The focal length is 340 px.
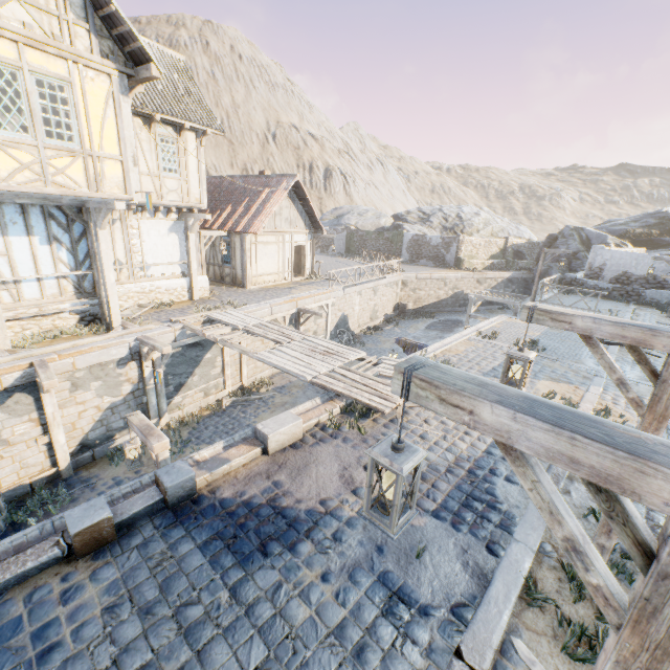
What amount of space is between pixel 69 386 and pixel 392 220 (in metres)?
38.1

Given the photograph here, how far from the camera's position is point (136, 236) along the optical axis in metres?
13.1

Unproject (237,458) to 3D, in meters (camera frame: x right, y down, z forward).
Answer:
(-1.55, 1.95, 5.32)

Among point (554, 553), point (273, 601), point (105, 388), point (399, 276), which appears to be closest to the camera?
point (273, 601)

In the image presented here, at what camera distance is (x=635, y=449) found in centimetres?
136

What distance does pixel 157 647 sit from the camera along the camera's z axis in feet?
10.1

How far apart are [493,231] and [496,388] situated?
4512cm

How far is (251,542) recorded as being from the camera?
4129 millimetres

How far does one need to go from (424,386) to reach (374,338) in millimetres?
19877

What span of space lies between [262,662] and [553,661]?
8.94 ft

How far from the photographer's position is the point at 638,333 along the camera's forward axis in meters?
3.29

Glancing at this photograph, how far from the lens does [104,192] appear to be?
8.66 meters

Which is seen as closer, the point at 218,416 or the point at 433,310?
the point at 218,416

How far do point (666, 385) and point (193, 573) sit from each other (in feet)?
17.4

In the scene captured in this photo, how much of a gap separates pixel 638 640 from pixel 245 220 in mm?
18768

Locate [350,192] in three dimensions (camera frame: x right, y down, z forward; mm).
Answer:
(2971, -27967, 65562)

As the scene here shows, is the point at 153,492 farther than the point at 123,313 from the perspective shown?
No

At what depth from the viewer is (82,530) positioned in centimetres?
374

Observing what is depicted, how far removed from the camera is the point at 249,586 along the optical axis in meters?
3.64

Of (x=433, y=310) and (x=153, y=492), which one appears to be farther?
(x=433, y=310)

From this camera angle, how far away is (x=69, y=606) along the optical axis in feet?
11.0

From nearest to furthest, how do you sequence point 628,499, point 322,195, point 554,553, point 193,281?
1. point 628,499
2. point 554,553
3. point 193,281
4. point 322,195

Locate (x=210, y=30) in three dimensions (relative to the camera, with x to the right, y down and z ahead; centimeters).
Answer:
(-2960, -7257, 7994)
